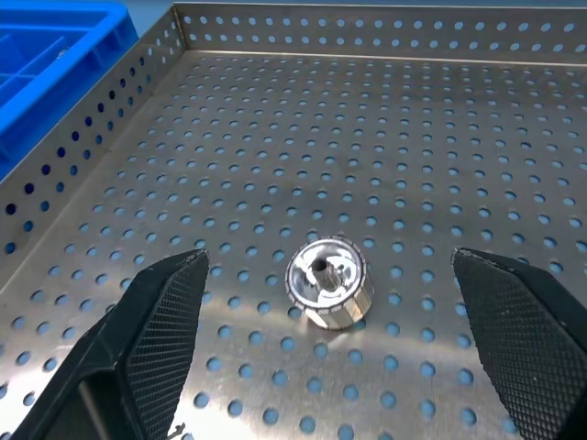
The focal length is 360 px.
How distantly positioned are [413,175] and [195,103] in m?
0.197

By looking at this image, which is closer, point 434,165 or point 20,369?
point 20,369

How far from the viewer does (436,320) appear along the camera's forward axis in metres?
0.182

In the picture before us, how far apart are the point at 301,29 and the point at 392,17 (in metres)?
0.082

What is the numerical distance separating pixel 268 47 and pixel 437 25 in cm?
15.7

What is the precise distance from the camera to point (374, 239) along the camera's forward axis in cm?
21.4

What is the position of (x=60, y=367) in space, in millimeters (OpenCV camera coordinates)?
(-37, 24, 59)

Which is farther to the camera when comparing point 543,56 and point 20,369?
point 543,56

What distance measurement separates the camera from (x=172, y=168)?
10.53 inches

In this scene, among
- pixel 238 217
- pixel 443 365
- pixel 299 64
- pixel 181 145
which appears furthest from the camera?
pixel 299 64

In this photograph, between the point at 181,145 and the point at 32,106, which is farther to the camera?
the point at 181,145

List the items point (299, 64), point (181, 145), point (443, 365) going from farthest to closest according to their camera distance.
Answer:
1. point (299, 64)
2. point (181, 145)
3. point (443, 365)

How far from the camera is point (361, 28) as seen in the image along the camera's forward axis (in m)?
0.327

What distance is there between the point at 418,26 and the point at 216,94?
0.187 meters

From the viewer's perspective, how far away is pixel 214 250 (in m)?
0.218

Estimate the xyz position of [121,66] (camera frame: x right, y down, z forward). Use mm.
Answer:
(-137, -126, 294)

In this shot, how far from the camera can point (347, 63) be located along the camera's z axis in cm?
34.0

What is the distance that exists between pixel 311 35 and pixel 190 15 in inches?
4.83

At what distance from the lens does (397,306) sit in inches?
7.37

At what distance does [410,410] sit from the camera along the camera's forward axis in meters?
0.158

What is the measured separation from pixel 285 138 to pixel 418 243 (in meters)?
0.128

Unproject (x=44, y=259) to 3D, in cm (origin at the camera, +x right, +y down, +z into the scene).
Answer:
(-15.2, 2.4, 22.4)

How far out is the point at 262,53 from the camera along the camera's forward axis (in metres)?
0.365
